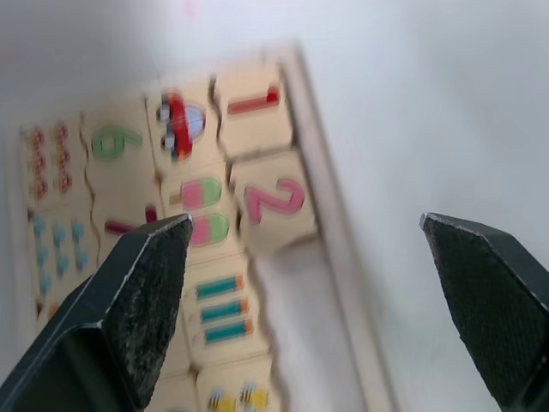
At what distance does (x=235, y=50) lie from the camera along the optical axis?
142 mm

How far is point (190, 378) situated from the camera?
0.120 meters

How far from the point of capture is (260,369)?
0.392 ft

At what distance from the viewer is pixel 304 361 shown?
0.395 feet

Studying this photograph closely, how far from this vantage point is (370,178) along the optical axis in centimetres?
13.0

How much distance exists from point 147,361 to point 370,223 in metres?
0.089

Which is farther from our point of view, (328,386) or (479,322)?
(328,386)

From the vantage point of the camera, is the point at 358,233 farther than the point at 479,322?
Yes

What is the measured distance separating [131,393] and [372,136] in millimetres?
114

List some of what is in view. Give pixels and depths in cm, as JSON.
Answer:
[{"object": "board", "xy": [215, 223], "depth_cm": 12.8}]

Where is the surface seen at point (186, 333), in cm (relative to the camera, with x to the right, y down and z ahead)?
(-3.2, 4.7, 12.2)

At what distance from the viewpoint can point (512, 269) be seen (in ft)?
0.211

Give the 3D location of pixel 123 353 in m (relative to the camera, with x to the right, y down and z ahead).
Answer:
(-0.027, 0.027, 0.061)

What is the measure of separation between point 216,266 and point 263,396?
4.9 cm

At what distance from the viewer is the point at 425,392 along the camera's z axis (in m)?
0.118

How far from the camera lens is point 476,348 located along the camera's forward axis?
7.6 cm

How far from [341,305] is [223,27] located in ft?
0.411
